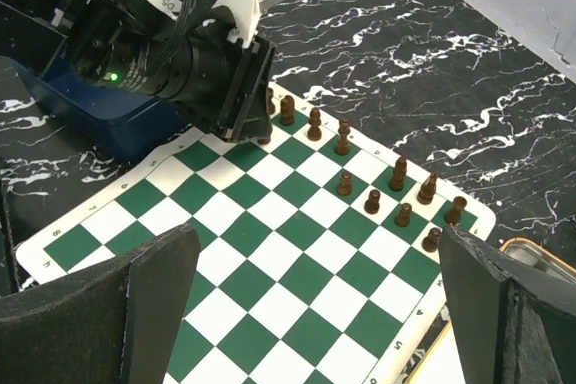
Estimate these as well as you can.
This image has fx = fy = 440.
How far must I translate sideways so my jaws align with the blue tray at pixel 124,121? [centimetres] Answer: Left 20.1 centimetres.
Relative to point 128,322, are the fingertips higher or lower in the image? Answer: Higher.
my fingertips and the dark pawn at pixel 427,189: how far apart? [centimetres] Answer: About 30.8 centimetres.
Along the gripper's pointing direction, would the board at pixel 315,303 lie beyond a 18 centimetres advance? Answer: No.
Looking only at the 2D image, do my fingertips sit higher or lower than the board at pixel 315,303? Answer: Higher.
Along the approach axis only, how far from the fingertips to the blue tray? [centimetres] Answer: About 24.2 centimetres.
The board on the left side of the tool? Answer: Yes.
